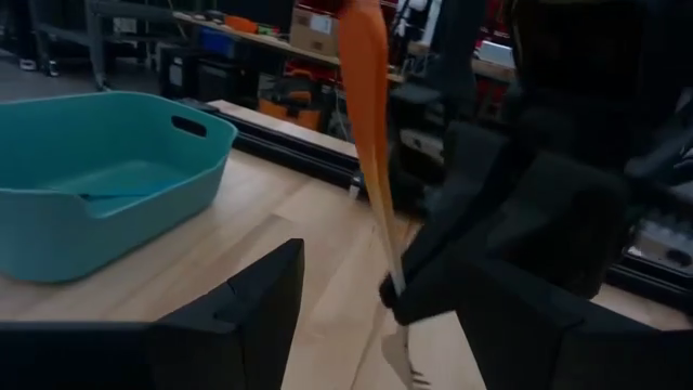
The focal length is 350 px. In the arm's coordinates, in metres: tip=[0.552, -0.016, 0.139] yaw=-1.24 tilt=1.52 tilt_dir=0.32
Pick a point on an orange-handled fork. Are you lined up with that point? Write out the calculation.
Orange-handled fork: pixel (366, 119)
Where the gripper would land, going straight down: below the image
Error right in the image ≈ -0.018 m
Error up in the image ≈ -0.014 m, ignoring height (the point only appears above the landing spot because of the viewpoint)
Image right, in the arm's axes = (cos(yaw), sin(yaw)) = (cos(-1.24), sin(-1.24)) = (0.325, -0.946)
Image up, in the arm's axes = (-sin(yaw), cos(yaw)) = (0.946, 0.325)
Move = error right × image right + error up × image up = -0.018 × (0.325, -0.946) + (-0.014) × (0.946, 0.325) = (-0.019, 0.012) m
Goal = tip + move = (0.552, -0.016) + (-0.019, 0.012) = (0.533, -0.004) m
Distance to move = √((-0.019)² + 0.012²) = 0.022 m
Lined up (within 0.02 m)? 0.022 ≥ 0.02, so no
